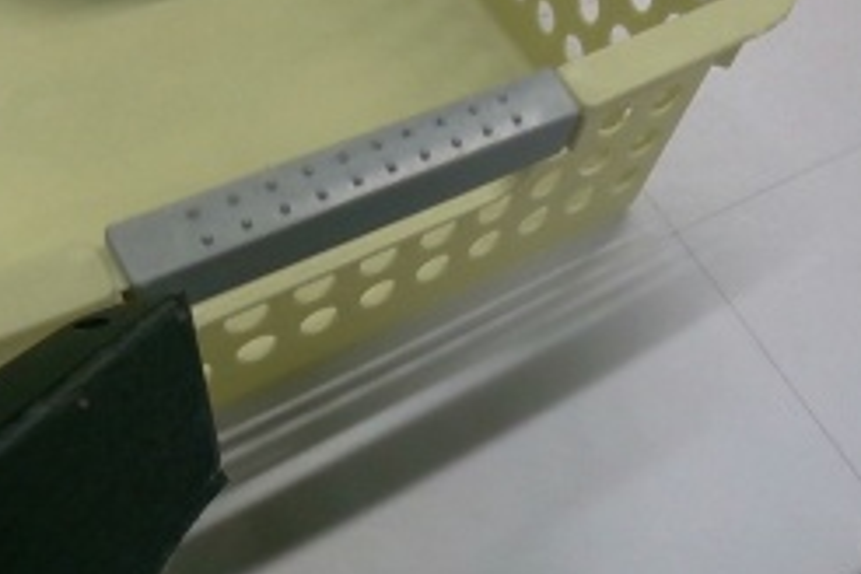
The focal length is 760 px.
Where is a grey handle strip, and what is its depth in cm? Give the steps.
Location: (344, 180)
Edges: (123, 275), (580, 108)
Apparent size = sqrt((580 - 123)**2 + (275 - 108)**2) = 487 px
Actual size ~ 7.6 cm
Depth = focal length * actual size / apparent size = 760 * 7.6 / 487 = 11.9 cm
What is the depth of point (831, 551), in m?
0.193
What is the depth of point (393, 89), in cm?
22.9
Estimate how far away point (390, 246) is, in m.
0.154
